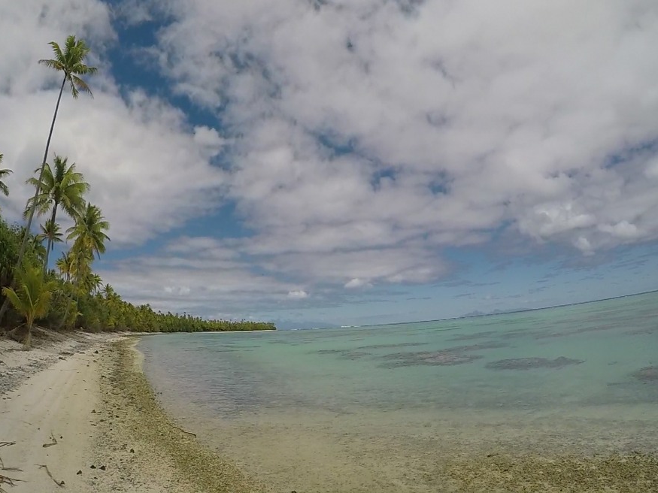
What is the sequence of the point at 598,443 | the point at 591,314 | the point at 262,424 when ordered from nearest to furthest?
the point at 598,443
the point at 262,424
the point at 591,314

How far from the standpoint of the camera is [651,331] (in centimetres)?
2851

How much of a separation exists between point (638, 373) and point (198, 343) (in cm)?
4995

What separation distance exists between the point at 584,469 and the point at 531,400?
17.7 ft

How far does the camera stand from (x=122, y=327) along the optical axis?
77.8m

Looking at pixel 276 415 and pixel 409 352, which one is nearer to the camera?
pixel 276 415

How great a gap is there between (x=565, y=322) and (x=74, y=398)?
59.6m

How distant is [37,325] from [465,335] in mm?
43687

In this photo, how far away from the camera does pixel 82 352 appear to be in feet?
81.8

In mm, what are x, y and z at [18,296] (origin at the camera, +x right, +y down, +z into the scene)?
(-15170, 2450, 20588)

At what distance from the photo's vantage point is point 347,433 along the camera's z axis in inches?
378

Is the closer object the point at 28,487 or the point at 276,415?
the point at 28,487

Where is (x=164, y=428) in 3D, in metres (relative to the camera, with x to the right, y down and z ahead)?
(-3.63, 4.02, 9.35)

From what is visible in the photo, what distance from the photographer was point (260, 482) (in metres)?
6.67

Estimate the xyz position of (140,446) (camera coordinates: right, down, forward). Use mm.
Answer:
(-3435, 3648, 7717)

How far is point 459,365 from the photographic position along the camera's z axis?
21.6 m

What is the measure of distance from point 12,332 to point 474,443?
23.4 metres

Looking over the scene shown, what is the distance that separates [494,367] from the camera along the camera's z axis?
19623 millimetres

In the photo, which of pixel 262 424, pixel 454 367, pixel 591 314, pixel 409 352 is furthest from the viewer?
pixel 591 314

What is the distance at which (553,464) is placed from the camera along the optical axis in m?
7.18

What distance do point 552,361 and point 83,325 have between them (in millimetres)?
47770

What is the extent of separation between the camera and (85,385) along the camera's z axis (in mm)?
13130

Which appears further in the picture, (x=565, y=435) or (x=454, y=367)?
(x=454, y=367)
